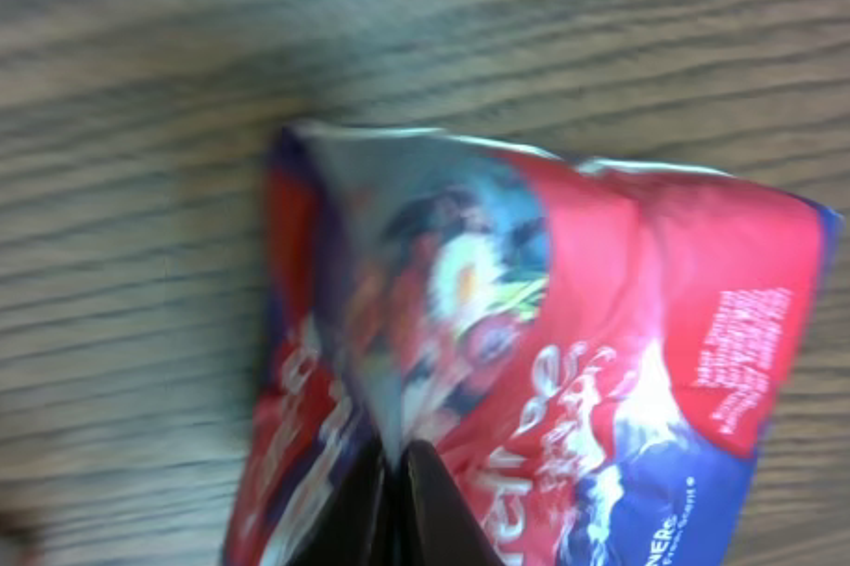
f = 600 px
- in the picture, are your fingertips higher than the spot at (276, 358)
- No.
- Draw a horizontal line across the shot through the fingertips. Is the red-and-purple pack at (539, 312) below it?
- No.
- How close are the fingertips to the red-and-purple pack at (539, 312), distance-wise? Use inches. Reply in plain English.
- Measured from the fingertips, the red-and-purple pack at (539, 312) is 1.7 inches away.
